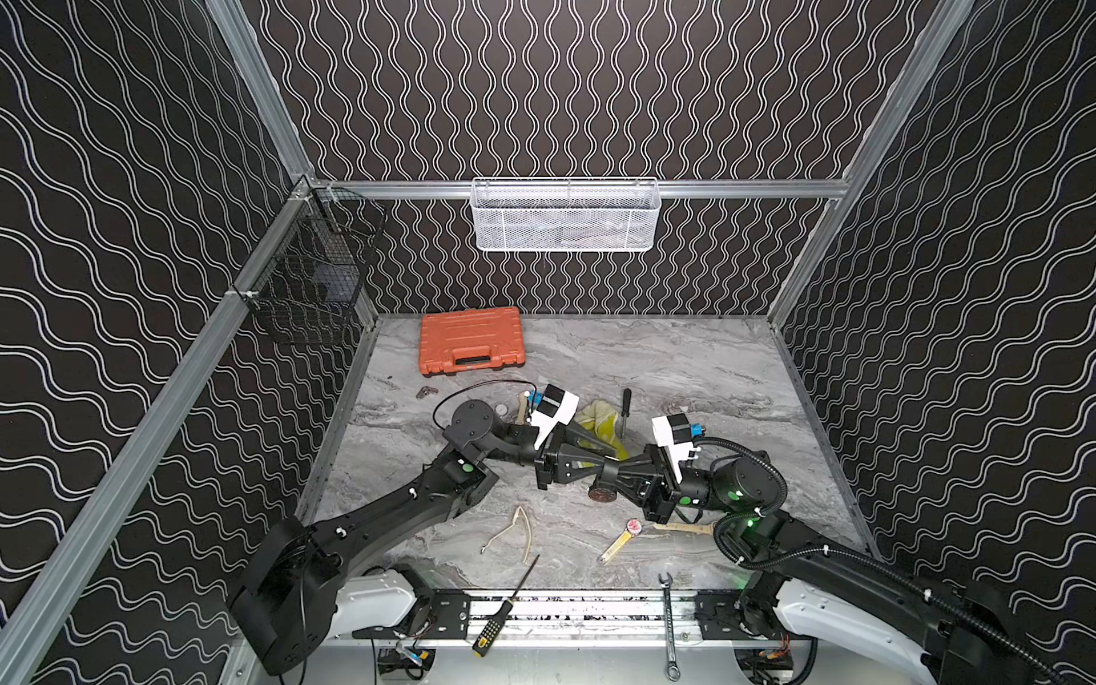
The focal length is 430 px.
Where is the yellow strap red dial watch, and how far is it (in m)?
(633, 527), 0.857 m
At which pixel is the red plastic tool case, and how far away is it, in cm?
(491, 339), 112.7 cm
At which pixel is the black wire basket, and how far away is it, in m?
(305, 283), 0.960 m
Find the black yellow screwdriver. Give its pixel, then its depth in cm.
(489, 635), 72.2 cm
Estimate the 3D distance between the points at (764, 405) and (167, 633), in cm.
119.1
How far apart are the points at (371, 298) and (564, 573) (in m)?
0.90
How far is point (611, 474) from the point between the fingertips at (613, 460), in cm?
2.6
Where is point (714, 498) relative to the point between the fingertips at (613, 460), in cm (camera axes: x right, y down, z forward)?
14.2, 5.4, 0.3
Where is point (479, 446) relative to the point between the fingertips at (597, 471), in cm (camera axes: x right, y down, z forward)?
-16.2, -4.4, -3.8
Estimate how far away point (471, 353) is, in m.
1.10
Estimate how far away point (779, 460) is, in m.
0.95
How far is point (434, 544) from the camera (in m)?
0.85
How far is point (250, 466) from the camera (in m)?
0.78
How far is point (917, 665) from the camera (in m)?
0.48
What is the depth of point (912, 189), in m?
0.79
